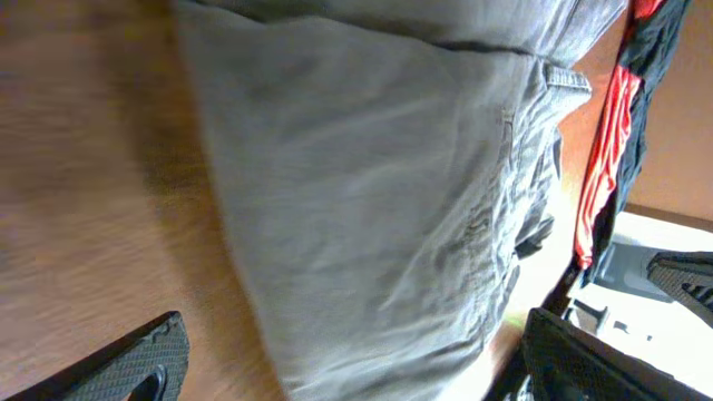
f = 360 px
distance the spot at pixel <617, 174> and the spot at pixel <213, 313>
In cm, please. Roughly 64.7 centimetres.
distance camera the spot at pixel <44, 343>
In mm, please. That's 107 millimetres.
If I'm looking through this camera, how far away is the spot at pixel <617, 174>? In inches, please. Estimated at 22.6 inches.
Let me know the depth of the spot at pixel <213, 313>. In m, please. Estimated at 0.145 metres.
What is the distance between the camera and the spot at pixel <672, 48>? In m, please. It's about 0.505 metres away.
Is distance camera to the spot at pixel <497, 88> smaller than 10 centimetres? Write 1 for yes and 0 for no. 0
